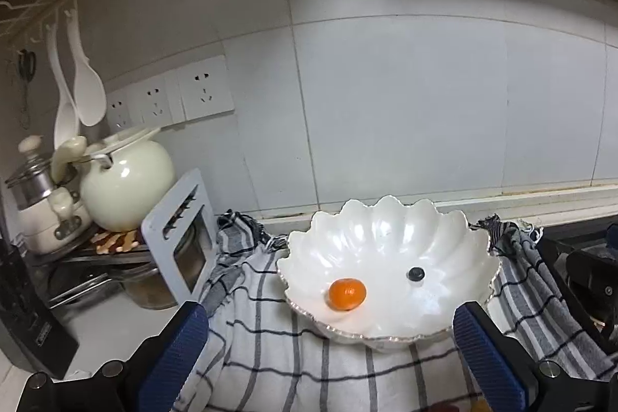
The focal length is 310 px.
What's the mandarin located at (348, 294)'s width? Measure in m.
0.050 meters.
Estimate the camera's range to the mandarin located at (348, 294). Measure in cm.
36.4 centimeters.
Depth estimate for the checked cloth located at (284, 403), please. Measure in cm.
28.3 centimeters.
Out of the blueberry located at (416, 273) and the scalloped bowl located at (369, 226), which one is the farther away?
The scalloped bowl.
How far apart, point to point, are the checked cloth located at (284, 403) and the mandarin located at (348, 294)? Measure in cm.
14.9 centimeters.
